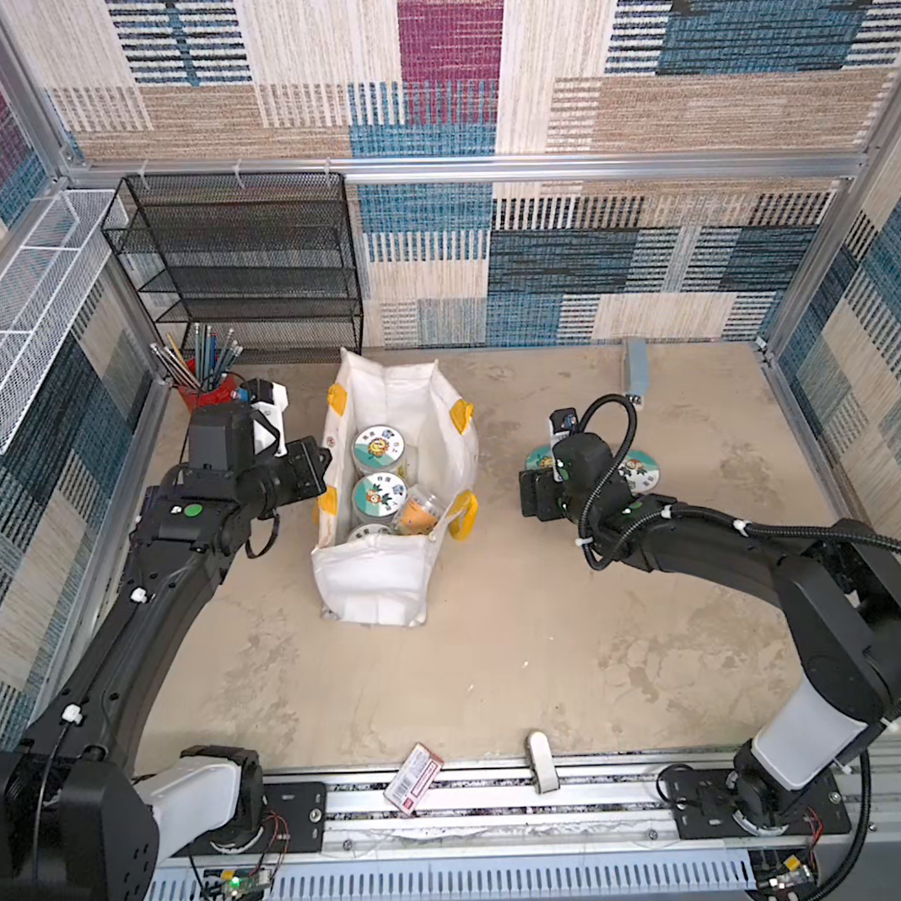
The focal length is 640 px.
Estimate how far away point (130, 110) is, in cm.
89.5
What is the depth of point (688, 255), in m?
1.123
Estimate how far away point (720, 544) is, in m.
0.579
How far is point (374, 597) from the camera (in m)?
0.892
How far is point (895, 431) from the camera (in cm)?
94.9
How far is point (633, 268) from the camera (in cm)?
114.4
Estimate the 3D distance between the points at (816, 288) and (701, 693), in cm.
73.0
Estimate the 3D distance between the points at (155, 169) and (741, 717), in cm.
110.8
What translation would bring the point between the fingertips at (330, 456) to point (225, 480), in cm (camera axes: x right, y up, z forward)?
-6.1, -0.8, -21.1
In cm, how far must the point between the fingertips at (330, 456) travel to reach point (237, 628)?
30.3
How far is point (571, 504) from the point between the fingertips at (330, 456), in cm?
31.0
